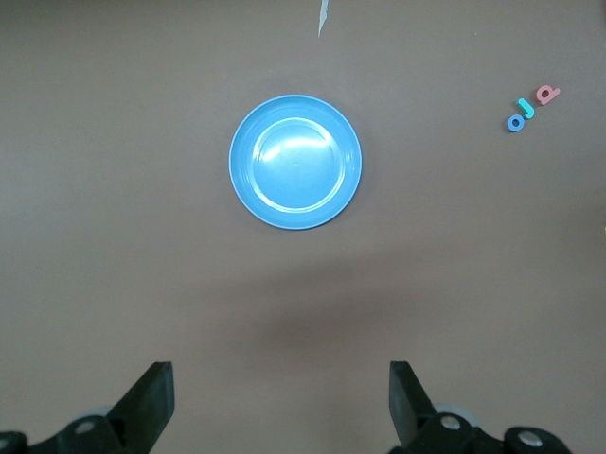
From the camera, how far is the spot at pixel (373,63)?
Depth: 54.8 centimeters.

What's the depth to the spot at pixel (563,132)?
That's 55.8 centimeters.

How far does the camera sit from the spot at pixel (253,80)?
That's 55.2 centimeters.

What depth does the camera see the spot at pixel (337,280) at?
Around 58.5 centimeters.

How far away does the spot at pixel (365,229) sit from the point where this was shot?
About 57.6 centimeters from the camera.

